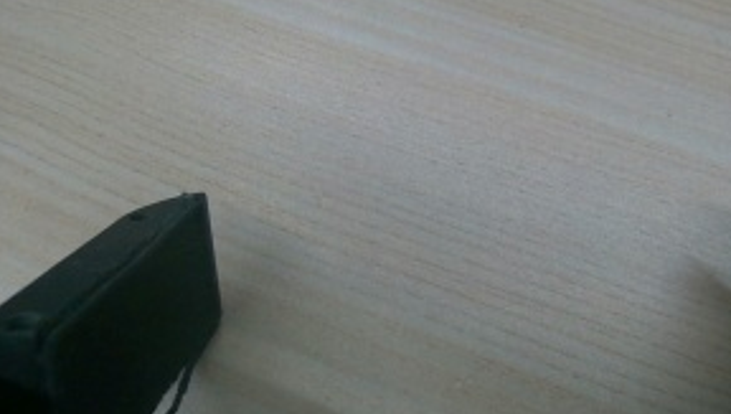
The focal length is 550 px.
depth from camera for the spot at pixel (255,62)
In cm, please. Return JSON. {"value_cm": 12.4}
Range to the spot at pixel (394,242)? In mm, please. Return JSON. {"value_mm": 103}
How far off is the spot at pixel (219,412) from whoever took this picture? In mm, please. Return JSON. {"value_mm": 95}
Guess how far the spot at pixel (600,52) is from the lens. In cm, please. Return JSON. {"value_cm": 11.6}
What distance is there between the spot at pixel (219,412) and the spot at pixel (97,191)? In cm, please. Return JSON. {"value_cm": 5.0}
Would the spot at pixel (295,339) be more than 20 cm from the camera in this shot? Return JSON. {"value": false}
